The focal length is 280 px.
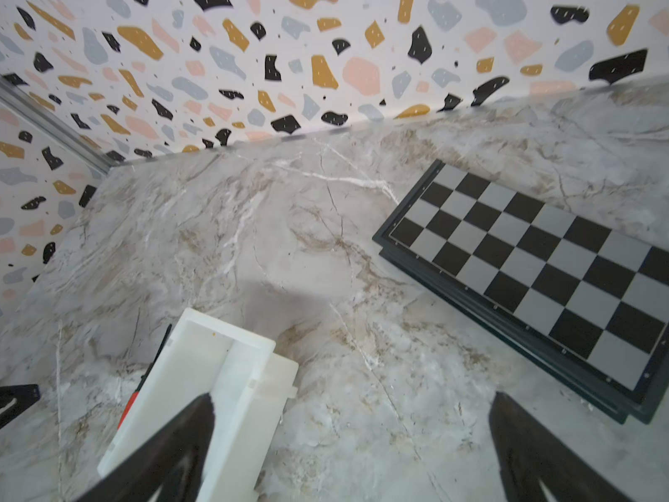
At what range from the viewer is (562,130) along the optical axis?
32.8cm

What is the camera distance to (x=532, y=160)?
0.325 metres

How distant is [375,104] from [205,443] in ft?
1.579

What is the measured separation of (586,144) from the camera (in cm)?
30.9

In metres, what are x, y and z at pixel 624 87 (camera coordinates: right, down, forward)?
(0.366, -0.192, 0.327)

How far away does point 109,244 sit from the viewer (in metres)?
0.566

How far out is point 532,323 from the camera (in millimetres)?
220

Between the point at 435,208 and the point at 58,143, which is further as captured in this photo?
the point at 58,143

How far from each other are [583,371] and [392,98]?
1.352 ft

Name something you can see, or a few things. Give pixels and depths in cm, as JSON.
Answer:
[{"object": "black-and-grey chequered board", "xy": [544, 260], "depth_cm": 23.7}, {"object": "bin", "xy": [201, 369], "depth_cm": 33.1}]

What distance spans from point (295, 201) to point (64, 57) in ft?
1.588

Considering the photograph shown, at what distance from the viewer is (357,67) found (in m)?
0.422

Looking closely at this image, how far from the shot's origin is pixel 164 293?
45.0 cm

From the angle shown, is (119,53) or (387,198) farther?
(119,53)

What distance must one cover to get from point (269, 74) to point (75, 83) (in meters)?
0.398

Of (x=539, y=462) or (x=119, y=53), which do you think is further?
(x=119, y=53)

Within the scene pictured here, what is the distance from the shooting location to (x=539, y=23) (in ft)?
1.053

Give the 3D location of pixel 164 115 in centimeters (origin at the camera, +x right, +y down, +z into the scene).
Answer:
(-33.9, -25.4, 58.8)
